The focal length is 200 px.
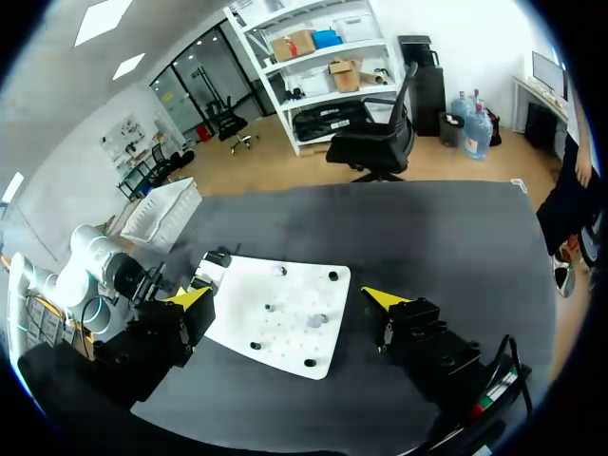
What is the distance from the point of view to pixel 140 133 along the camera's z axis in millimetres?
3041

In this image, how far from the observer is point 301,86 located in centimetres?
151.7

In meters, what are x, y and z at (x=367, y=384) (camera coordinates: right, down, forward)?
(0.085, 0.186, 0.161)

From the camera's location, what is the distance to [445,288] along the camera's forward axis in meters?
0.195

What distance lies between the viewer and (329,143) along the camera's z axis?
1962mm

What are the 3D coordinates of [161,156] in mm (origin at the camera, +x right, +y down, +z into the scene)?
(-2140, -1066, 2666)

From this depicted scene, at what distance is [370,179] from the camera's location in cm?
128.8

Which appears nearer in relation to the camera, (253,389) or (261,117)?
(253,389)

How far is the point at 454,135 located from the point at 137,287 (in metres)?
2.136

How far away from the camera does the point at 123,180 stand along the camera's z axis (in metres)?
2.742

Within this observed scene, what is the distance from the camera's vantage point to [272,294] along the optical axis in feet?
0.933

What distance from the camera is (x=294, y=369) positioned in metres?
0.199

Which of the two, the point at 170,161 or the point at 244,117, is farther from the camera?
the point at 244,117

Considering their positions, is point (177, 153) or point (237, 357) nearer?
point (237, 357)

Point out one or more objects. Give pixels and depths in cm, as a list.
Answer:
- board (286, 317): 25.3 cm

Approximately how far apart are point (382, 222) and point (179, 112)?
5.077 meters

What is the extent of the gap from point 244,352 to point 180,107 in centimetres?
502.4

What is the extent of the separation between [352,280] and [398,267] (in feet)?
0.220
